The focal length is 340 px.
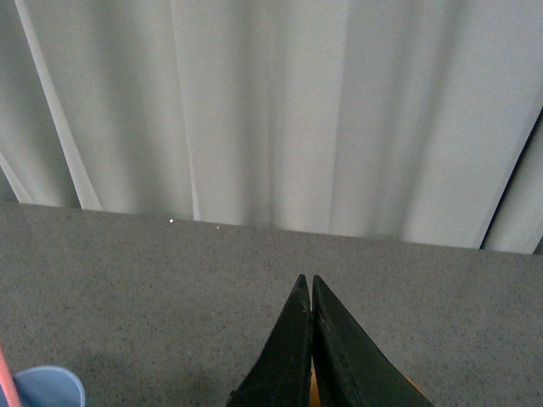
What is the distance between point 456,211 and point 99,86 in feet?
1.710

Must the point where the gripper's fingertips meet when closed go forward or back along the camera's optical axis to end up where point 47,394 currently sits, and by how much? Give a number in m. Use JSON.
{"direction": "forward", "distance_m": 0.129}

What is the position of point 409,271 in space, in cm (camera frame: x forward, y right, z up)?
(45.5, 18.6, -8.7)

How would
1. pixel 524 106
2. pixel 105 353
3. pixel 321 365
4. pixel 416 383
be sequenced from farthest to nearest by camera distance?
1. pixel 524 106
2. pixel 105 353
3. pixel 416 383
4. pixel 321 365

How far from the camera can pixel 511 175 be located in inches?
18.05

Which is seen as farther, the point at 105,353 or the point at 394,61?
the point at 394,61

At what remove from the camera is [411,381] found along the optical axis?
32.7 cm

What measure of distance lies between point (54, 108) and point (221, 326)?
37.0 cm

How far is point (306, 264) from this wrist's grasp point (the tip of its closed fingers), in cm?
37.2

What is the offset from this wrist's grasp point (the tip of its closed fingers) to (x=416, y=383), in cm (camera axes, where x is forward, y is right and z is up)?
(22.4, 13.2, -14.8)

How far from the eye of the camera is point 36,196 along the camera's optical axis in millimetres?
583

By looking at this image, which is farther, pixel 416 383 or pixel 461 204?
pixel 461 204

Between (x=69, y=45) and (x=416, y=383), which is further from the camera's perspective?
(x=69, y=45)

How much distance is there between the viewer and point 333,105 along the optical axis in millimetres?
412

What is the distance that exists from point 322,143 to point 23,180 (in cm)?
50.3

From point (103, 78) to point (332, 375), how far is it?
490 millimetres

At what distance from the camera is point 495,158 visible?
42.3 cm

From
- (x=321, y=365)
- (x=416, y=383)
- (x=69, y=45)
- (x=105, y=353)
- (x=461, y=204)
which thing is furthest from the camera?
(x=461, y=204)

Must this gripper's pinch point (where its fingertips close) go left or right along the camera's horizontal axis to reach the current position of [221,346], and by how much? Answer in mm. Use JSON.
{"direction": "left", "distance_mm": 62}

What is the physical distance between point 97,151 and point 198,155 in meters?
0.160

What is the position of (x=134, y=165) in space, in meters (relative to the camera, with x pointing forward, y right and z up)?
(0.531, -0.217, 0.067)

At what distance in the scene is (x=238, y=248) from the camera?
49.7cm

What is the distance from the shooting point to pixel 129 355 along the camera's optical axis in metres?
0.349

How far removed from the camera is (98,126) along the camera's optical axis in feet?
1.584

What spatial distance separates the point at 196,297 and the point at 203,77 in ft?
0.888

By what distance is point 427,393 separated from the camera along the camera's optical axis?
0.316m

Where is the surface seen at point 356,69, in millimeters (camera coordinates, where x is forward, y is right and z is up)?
(388, 98, 160)
